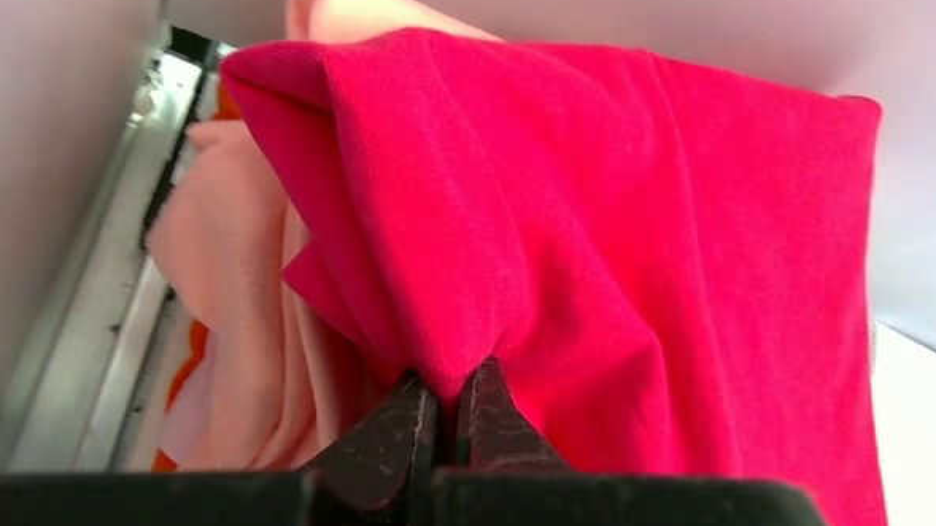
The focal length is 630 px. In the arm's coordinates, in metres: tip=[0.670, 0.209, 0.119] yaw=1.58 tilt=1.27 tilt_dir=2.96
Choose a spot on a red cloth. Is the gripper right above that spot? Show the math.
Red cloth: at (630, 223)
Going straight down, the gripper lands at: (459, 370)
Error right in the picture ≈ 0.045 m
Error up in the picture ≈ 0.045 m
Picture right, in the arm's axes = (cos(yaw), sin(yaw)) = (cos(1.58), sin(1.58)) = (-0.009, 1.000)
Picture up, in the arm's axes = (-sin(yaw), cos(yaw)) = (-1.000, -0.009)
Move = error right × picture right + error up × picture up = 0.045 × (-0.009, 1.000) + 0.045 × (-1.000, -0.009) = (-0.045, 0.045) m
Target = tip + move = (0.670, 0.209) + (-0.045, 0.045) = (0.625, 0.254) m
Distance to move = √((-0.045)² + 0.045²) = 0.064 m
Lined up (within 0.02 m)? 0.064 ≥ 0.02, so no
